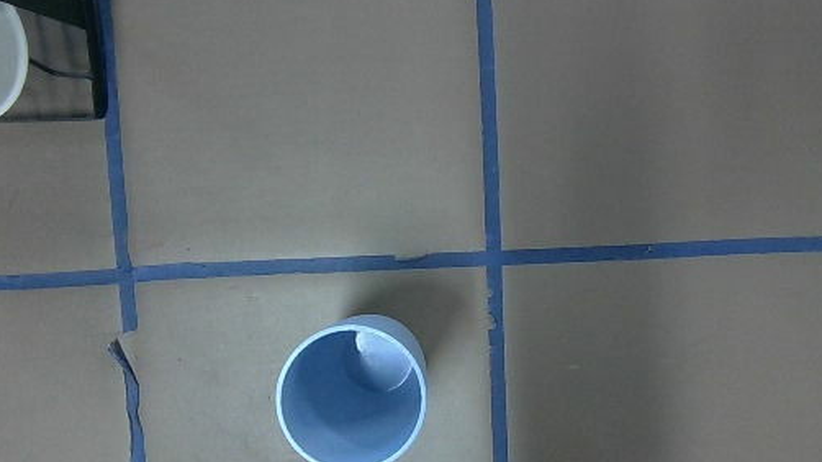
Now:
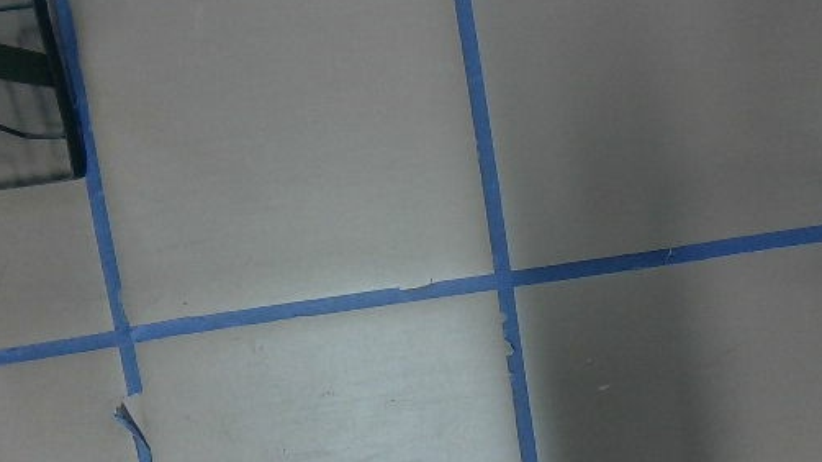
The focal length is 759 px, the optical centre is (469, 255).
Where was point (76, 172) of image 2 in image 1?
[96, 113]
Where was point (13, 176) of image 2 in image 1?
[35, 109]
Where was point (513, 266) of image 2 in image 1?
[503, 246]
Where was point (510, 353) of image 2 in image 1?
[492, 326]
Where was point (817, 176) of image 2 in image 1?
[789, 192]
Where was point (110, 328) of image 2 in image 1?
[113, 266]
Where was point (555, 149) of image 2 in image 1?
[554, 141]
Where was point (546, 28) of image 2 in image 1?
[557, 28]
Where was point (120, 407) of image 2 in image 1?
[114, 342]
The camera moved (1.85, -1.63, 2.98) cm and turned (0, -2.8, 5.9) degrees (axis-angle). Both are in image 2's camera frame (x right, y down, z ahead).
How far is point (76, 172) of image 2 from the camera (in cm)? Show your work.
Same point in image 1: (96, 113)
Lens distortion: small
Without the rotation = (96, 113) rotated by (0, 2.8, -5.9) degrees = (129, 153)
Disparity in x = 129 − 76 = 53 px
Pixels from centre = 129 − 469 = -340 px
Depth = (focal length × move right − pixels from centre × move ahead) / disparity = (759 × 1.85 − (-340) × 2.98) / 53 = (1404.15 − (-1013.2)) / 53 = 2417.35 / 53 = 45.6 cm
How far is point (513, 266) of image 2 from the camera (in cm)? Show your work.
Same point in image 1: (503, 246)
Lens distortion: small
Without the rotation = (503, 246) rotated by (0, 2.8, -5.9) degrees = (539, 241)
Disparity in x = 539 − 513 = 26 px
Pixels from centre = 539 − 469 = 70 px
Depth = (focal length × move right − pixels from centre × move ahead) / disparity = (759 × 1.85 − 70 × 2.98) / 26 = (1404.15 − 208.6) / 26 = 1195.55 / 26 = 46.0 cm
